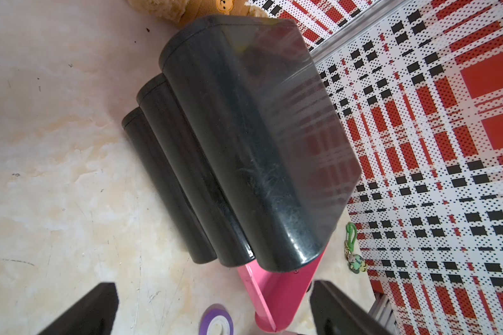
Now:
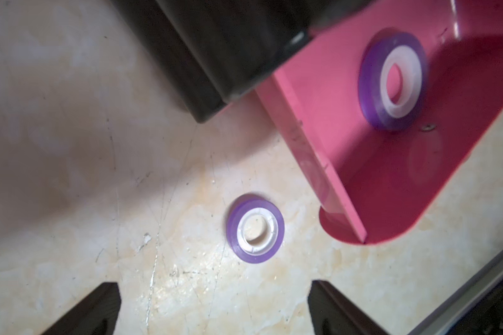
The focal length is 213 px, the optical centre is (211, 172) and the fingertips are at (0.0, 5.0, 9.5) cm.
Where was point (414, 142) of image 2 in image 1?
[291, 277]
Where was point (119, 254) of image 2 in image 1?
out of view
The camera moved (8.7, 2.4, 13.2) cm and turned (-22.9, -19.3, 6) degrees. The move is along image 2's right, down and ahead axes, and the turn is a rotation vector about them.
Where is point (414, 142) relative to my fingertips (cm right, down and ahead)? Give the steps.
Same point in image 1: (291, 277)
Lens distortion: small, but non-square pixels can throw off triangulation
Depth by eye ≈ 12.7 cm
Right of the camera = (x - centre x) × depth / focal length = (414 - 211) × 12.7 / 213 = 12.1 cm
Down from the camera = (y - centre y) × depth / focal length = (142 - 172) × 12.7 / 213 = -1.8 cm
From the fingertips = (right, down, depth) - fingertips = (12.1, -1.8, 12.7) - (0.0, 5.0, 9.5) = (12.1, -6.8, 3.2) cm
Between the fingers? no
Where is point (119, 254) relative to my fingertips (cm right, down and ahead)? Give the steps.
Same point in image 1: out of view, so can't triangulate
Depth by eye ≈ 16.0 cm
Right of the camera ≈ -7.0 cm
Down from the camera ≈ 5.8 cm
From the fingertips = (right, down, depth) - fingertips = (-7.0, 5.8, 16.0) - (0.0, 5.0, 9.5) = (-7.0, 0.8, 6.5) cm
Between the fingers? no
